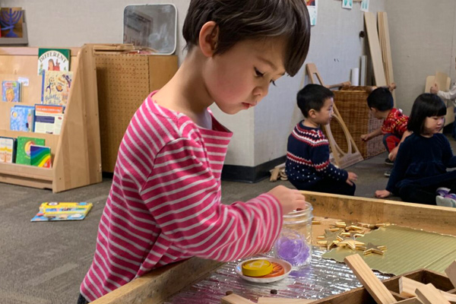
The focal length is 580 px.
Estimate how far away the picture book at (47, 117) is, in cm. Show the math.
Edges: (33, 119), (62, 119)
Actual size: about 19.9 cm
Size in the image = 62 - 33 = 29 px
Depth = focal length * actual size / size in the image = 580 * 19.9 / 29 = 398.0 cm
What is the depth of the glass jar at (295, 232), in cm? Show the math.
Edges: (309, 203), (289, 263)
Actual size: about 12.2 cm
Size in the image = sqrt((309 - 289)^2 + (263 - 203)^2) = 63 px
Depth = focal length * actual size / size in the image = 580 * 12.2 / 63 = 112.3 cm
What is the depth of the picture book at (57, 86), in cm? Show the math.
Edges: (56, 71), (56, 105)
Actual size: about 23.8 cm
Size in the image = 105 - 71 = 34 px
Depth = focal length * actual size / size in the image = 580 * 23.8 / 34 = 406.0 cm
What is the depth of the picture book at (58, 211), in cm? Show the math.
Edges: (31, 220), (92, 204)
Actual size: about 36.0 cm
Size in the image = sqrt((92 - 31)^2 + (220 - 204)^2) = 63 px
Depth = focal length * actual size / size in the image = 580 * 36.0 / 63 = 331.4 cm
